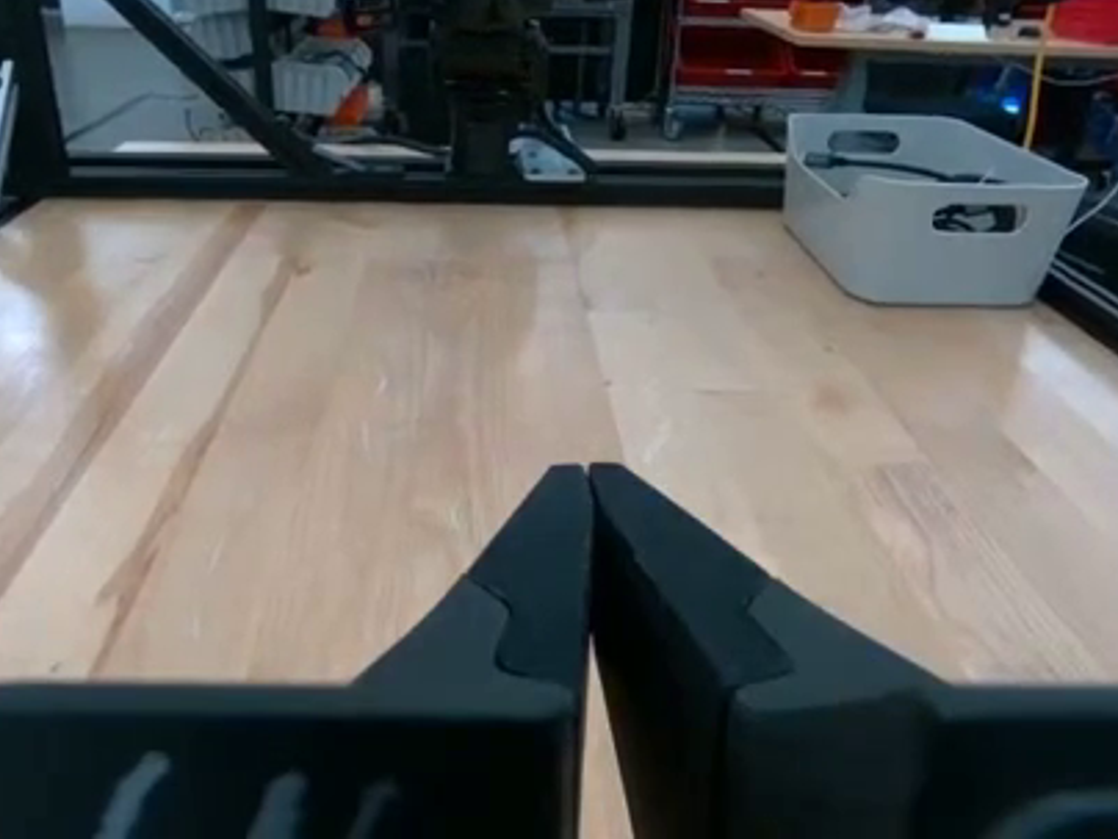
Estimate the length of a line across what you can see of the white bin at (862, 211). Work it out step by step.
Real size ≈ 18.2 cm
Edges: (786, 206), (1070, 213)
Apparent size = √((1070 - 786)² + (213 - 206)²) = 284 px
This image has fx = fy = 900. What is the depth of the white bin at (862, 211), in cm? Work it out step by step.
Depth = focal length · real size / apparent size = 900 · 18.2 / 284 = 57.7 cm
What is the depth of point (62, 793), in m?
0.04
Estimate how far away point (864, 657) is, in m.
0.06
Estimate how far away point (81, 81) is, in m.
3.94
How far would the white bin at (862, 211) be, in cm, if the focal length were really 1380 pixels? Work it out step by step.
Depth = focal length · real size / apparent size = 1380 · 18.2 / 284 = 88.4 cm
